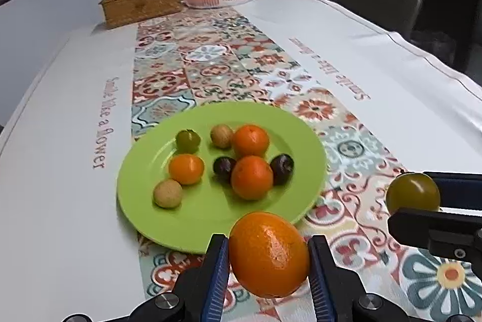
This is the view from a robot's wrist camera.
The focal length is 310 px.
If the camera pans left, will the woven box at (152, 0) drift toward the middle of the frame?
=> yes
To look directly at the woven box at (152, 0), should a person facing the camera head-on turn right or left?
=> right
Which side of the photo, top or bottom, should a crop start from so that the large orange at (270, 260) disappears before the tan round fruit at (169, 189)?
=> bottom
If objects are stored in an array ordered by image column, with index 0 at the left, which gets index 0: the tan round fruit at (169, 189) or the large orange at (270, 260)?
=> the tan round fruit
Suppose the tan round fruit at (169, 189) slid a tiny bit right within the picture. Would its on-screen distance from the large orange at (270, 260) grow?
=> no
